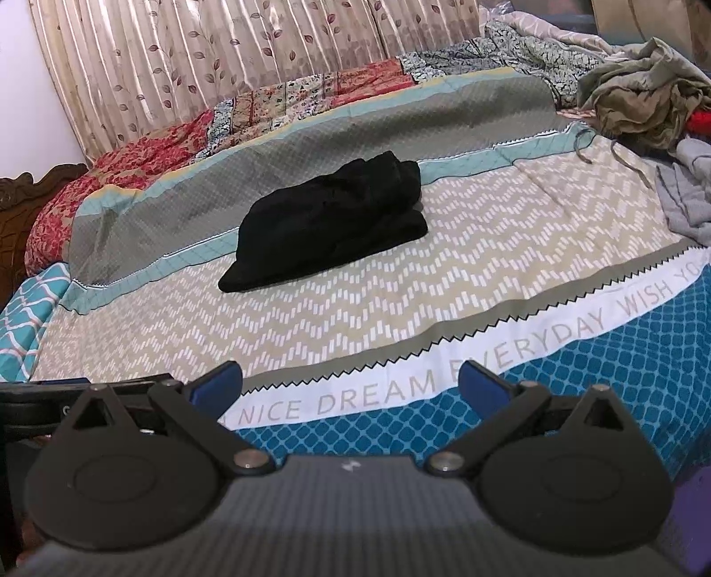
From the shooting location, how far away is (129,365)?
0.347 metres

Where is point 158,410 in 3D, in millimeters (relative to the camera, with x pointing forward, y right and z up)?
(72, -51, -32)

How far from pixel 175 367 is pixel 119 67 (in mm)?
1403

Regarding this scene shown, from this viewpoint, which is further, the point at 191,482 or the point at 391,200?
the point at 391,200

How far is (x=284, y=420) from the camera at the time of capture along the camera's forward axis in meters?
0.235

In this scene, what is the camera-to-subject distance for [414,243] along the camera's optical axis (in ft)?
1.141

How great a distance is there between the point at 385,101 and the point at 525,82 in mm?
292

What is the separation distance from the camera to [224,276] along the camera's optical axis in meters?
0.405

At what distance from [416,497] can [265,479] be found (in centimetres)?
2.6

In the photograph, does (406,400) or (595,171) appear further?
(595,171)

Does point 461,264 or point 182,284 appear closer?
point 461,264

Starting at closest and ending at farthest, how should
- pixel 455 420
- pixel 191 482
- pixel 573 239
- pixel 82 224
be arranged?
pixel 191 482, pixel 455 420, pixel 573 239, pixel 82 224

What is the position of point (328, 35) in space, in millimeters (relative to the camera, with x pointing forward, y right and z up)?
(983, -97, 959)

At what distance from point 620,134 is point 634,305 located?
1.065 ft

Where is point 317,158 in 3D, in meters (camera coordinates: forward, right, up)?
(0.596, -0.071, 0.249)

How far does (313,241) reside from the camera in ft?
1.184

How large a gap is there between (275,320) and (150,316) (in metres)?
0.242

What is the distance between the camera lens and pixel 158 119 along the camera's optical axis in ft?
3.436

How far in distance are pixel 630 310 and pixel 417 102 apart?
0.528 metres

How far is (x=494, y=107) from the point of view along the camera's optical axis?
527mm

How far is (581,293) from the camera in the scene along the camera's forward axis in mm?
223

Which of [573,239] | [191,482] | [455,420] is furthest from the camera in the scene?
[573,239]

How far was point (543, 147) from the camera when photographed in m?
0.419
